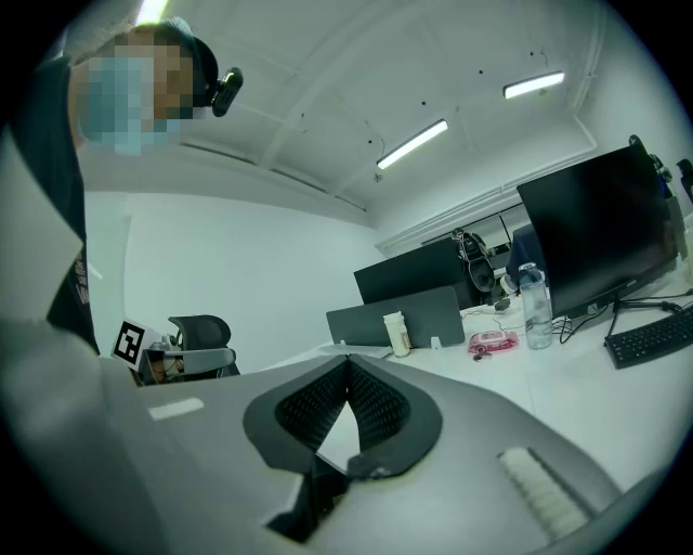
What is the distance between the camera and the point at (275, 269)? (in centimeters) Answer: around 182.3 centimeters
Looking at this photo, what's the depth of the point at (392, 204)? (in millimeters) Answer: around 3560 millimeters
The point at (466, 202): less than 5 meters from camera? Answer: yes
